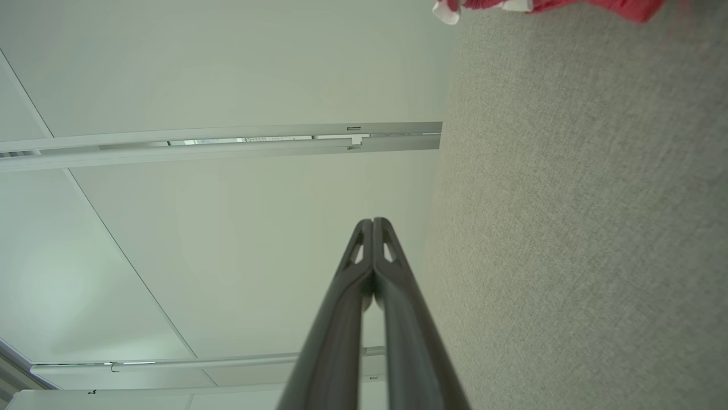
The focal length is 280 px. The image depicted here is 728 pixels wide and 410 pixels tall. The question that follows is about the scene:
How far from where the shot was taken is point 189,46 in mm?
545

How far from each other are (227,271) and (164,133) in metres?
0.433

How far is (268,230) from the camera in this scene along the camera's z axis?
0.790 meters

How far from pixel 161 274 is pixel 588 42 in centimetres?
105.0

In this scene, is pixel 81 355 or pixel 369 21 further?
pixel 81 355

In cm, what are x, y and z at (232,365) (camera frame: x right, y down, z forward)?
(-52.9, 63.8, 109.8)

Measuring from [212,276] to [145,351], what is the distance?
517 mm

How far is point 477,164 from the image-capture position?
10.81 inches

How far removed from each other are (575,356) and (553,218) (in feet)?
0.270

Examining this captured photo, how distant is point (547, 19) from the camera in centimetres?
17.1

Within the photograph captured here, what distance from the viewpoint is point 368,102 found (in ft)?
2.159

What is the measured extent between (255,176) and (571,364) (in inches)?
27.25

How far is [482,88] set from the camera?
0.262 m

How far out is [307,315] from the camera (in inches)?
39.36

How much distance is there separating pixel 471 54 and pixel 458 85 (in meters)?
0.046

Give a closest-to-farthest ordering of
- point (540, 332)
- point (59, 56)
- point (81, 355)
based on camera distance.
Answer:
1. point (540, 332)
2. point (59, 56)
3. point (81, 355)

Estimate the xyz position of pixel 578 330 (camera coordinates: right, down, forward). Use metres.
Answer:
(0.124, 0.073, 0.159)

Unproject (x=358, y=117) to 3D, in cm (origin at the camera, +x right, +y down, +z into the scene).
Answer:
(-1.7, -20.9, 67.4)

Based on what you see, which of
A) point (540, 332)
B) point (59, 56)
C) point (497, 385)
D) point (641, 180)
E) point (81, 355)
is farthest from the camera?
point (81, 355)

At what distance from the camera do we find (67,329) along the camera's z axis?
3.024 ft

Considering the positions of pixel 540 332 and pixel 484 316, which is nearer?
pixel 540 332

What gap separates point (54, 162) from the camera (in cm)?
62.1

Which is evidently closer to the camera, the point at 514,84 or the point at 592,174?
the point at 592,174
